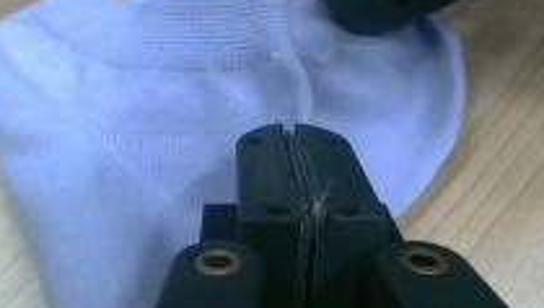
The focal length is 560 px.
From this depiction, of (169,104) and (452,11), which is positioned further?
(452,11)

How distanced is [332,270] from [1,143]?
2.59 inches

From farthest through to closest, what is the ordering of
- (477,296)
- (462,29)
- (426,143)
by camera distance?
(462,29) → (426,143) → (477,296)

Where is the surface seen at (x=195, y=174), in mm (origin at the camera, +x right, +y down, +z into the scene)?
(-14, 4, 102)

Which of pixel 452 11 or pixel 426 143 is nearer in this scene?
pixel 426 143

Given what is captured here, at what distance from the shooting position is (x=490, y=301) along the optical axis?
65 mm

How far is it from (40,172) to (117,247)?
0.020 metres

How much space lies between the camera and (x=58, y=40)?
0.115 metres

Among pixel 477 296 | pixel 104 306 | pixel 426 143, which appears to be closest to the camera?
pixel 477 296

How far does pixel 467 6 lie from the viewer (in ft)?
0.502

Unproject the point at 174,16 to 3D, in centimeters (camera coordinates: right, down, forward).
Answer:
(-1.9, -2.7, 10.9)

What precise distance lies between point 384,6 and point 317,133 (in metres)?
0.047

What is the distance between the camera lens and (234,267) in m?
0.069

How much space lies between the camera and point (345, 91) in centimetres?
11.7

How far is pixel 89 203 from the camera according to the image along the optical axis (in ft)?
0.318

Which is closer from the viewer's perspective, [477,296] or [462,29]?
[477,296]

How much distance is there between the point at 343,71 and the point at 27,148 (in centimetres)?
6.5

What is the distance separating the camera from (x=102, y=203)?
97 mm

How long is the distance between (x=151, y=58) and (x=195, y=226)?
0.035 m

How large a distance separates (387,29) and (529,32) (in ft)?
0.169

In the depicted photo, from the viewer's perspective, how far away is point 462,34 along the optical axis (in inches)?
5.85

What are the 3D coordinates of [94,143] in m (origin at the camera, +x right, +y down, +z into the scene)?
(-0.033, -0.002, 0.101)

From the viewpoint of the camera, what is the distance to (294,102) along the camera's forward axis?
10.5cm
